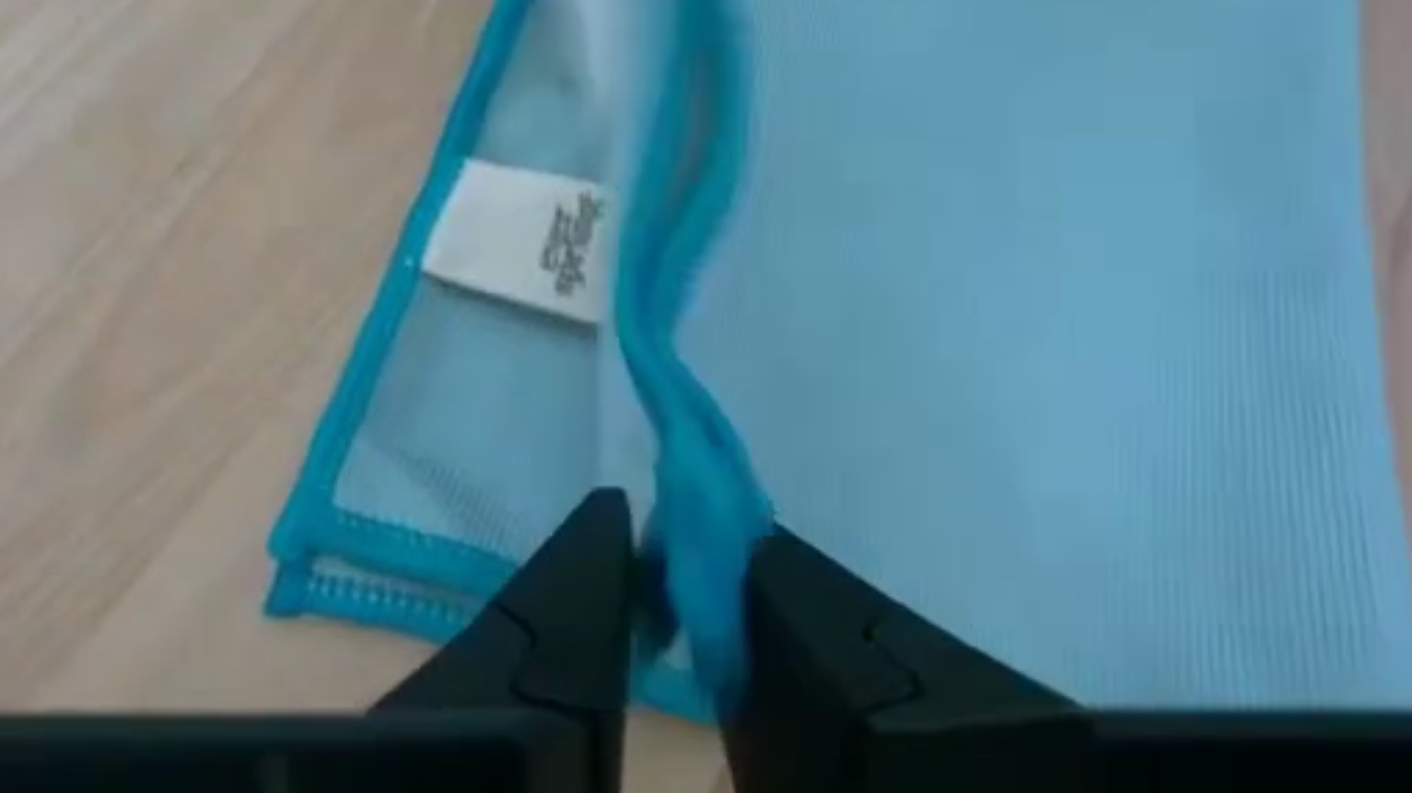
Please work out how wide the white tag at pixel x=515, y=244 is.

about 3.3 centimeters

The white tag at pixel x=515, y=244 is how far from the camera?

about 16.1 centimeters

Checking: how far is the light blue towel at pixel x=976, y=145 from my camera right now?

about 17.0 centimeters

